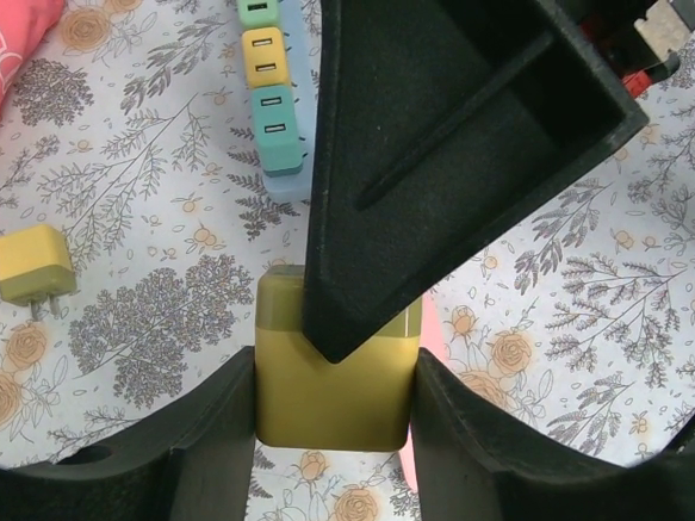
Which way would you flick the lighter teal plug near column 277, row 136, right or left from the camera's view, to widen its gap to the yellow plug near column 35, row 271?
Right.
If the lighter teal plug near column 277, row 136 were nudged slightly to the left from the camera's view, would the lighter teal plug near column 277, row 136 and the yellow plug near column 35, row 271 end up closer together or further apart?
Closer together.
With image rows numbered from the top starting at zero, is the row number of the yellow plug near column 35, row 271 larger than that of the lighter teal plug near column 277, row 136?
Yes.
